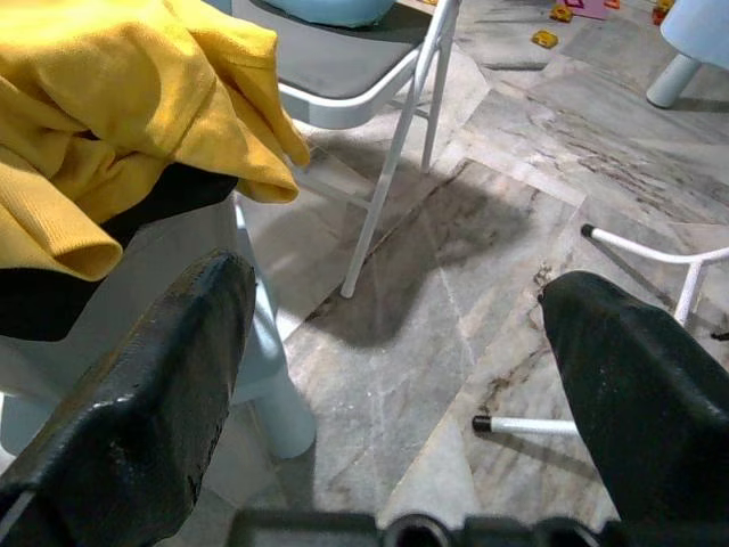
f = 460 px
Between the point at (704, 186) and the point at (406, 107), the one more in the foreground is the point at (406, 107).
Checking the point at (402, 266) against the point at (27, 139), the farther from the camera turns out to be the point at (402, 266).
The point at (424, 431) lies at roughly 0.762 m from the camera.
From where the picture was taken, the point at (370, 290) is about 0.903 m away.
